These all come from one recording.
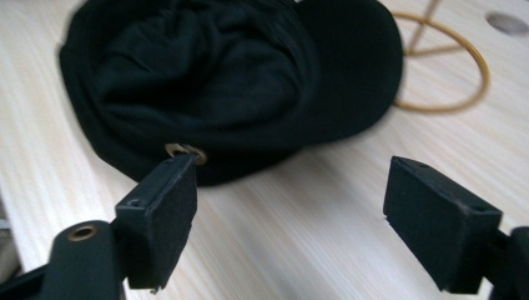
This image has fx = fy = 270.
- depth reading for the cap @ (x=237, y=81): 21.7 cm
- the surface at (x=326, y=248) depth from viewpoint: 16.9 cm
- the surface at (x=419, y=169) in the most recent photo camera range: 8.6 cm
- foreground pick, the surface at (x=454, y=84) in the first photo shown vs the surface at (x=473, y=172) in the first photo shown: the surface at (x=473, y=172) in the first photo shown
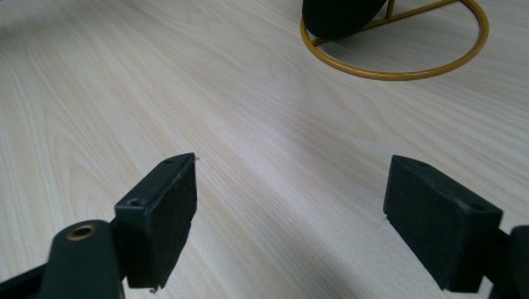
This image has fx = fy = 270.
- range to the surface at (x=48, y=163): 20.8 cm
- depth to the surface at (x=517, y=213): 14.2 cm
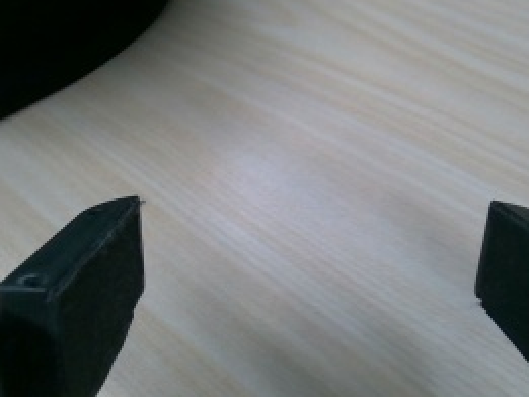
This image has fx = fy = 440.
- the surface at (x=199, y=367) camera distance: 12.7 cm
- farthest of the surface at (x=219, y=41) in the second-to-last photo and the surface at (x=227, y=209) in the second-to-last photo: the surface at (x=219, y=41) in the second-to-last photo
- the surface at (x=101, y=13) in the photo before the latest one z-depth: 33.8 cm
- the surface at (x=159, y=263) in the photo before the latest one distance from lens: 6.7 cm
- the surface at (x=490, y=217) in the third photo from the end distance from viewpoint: 6.3 cm
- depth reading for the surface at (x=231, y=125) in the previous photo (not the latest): 20.4 cm
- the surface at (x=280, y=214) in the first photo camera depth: 18.0 cm
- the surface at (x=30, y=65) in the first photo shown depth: 24.9 cm
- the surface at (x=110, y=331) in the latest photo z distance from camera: 8.1 cm
